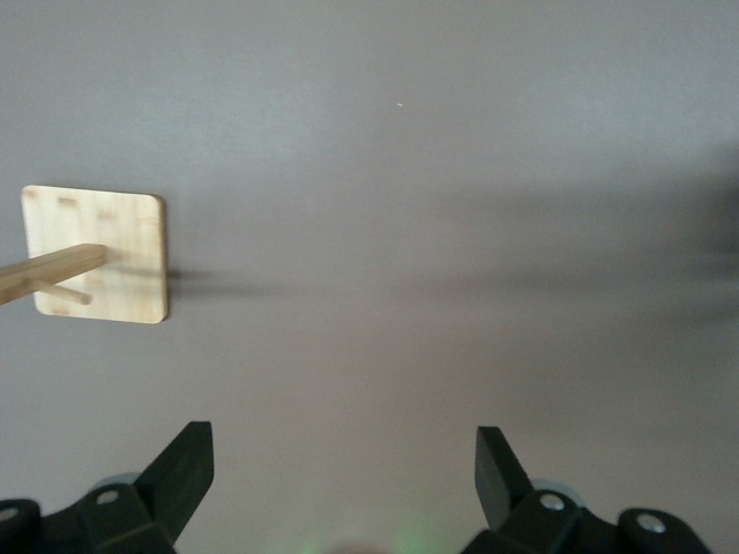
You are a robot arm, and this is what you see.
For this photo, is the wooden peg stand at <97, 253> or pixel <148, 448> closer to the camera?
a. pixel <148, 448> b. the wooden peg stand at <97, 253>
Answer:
b
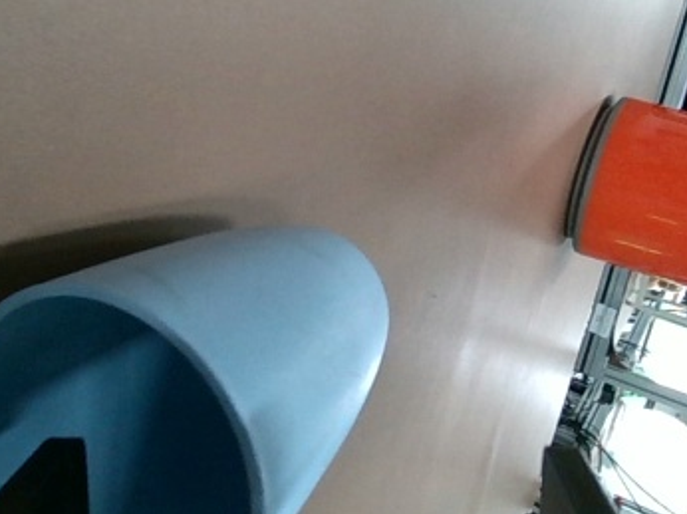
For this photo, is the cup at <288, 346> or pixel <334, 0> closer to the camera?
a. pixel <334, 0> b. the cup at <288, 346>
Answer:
b
